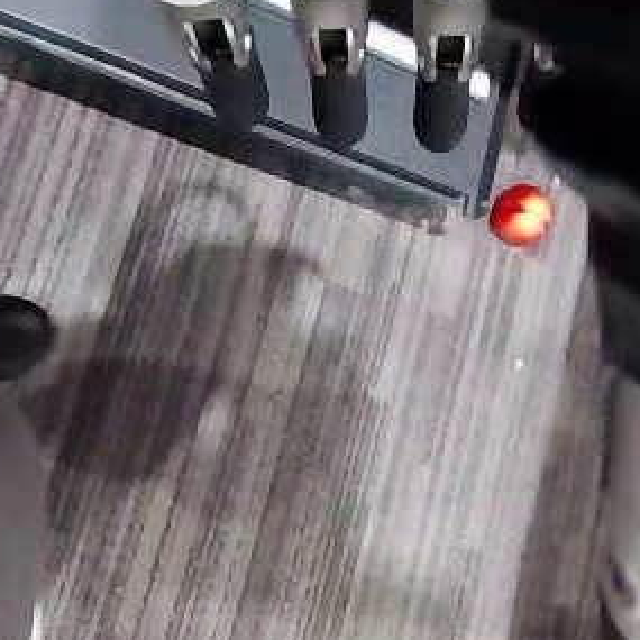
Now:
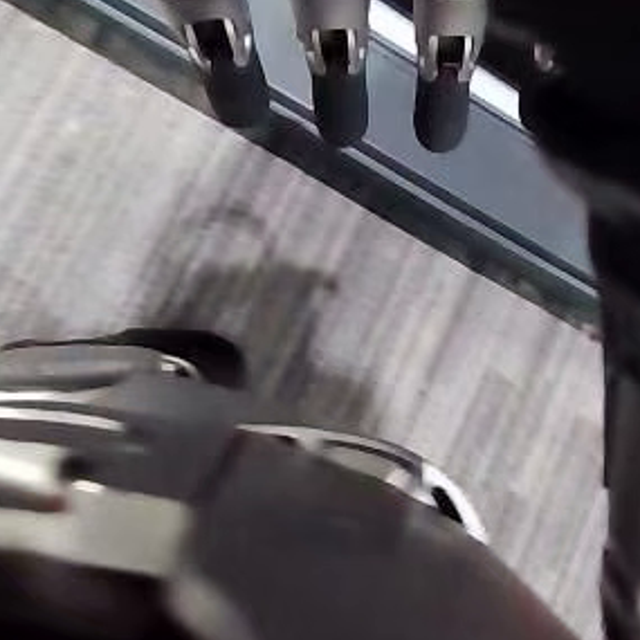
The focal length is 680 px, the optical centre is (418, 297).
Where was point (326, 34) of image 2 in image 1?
on the gripper
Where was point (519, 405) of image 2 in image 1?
[344, 303]
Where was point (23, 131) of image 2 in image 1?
out of view
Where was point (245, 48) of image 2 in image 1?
on the gripper
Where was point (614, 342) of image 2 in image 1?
on the gripper
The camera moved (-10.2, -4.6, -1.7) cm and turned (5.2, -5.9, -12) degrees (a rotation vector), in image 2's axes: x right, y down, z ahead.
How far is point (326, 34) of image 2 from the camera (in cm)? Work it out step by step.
Same point in image 1: it moves with the camera, so can't triangulate
Depth by eye ≈ 15.4 cm
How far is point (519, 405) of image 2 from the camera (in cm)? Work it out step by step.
Same point in image 1: (344, 303)
Lens distortion: small
Without the rotation = (344, 303) rotated by (-5.2, 5.9, 12) degrees = (408, 356)
Shift in x = 408 - 519 = -111 px
Pixels from centre = 408 - 418 = -10 px
Depth = (focal length * move right - pixels from centre * move ahead) / shift = (680 * (-10.2) - (-10) * (-1.7)) / (-111) = (-6936 - 17) / (-111) = -6953 / (-111) = 62.6 cm
